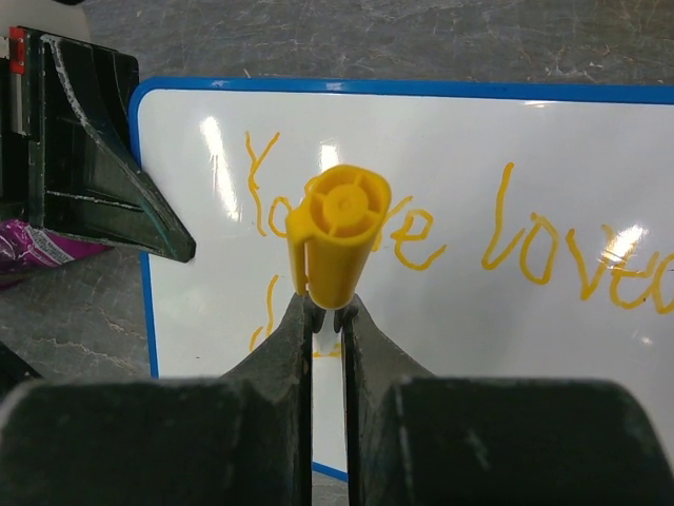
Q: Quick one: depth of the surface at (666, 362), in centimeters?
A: 15.9 cm
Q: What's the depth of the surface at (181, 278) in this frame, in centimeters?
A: 23.9 cm
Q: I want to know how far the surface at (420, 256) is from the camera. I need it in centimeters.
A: 18.4 cm
